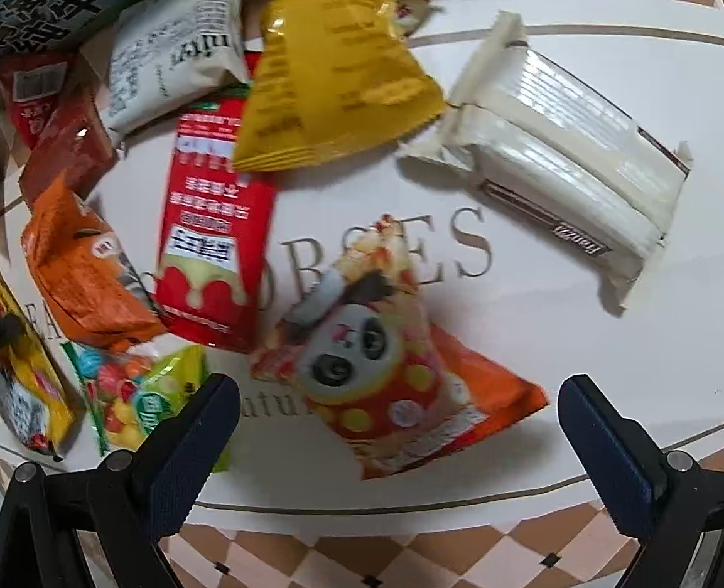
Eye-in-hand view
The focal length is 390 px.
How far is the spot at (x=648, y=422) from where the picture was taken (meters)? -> 0.171 m or so.
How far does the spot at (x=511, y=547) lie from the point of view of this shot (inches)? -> Its depth is about 7.7 in.
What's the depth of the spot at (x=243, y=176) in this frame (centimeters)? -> I'd estimate 17.1 cm.
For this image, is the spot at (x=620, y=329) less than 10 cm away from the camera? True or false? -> False
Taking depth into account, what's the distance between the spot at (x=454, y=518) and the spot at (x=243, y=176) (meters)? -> ~0.219 m
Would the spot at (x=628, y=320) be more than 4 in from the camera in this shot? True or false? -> True
